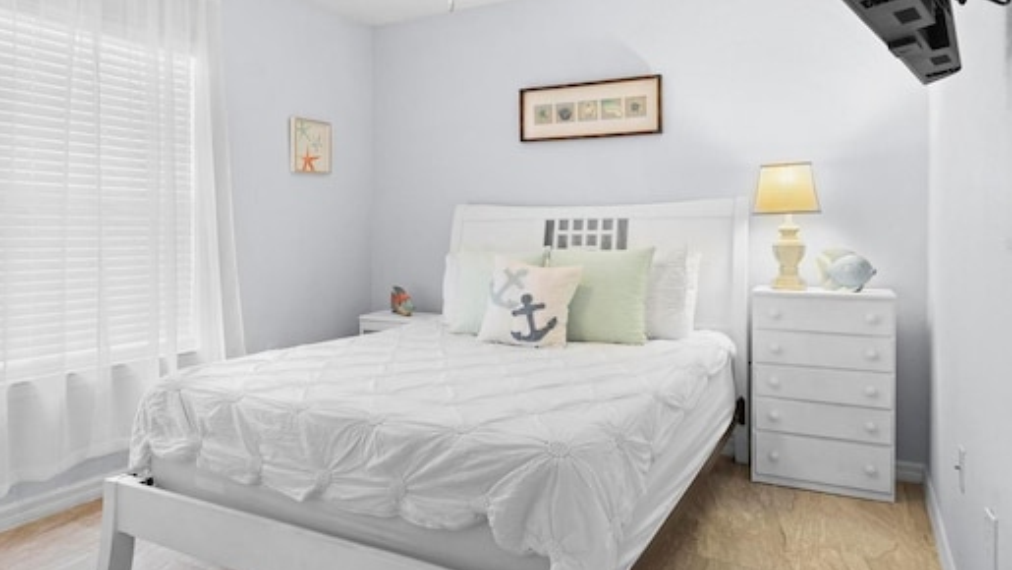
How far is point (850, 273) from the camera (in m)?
3.10
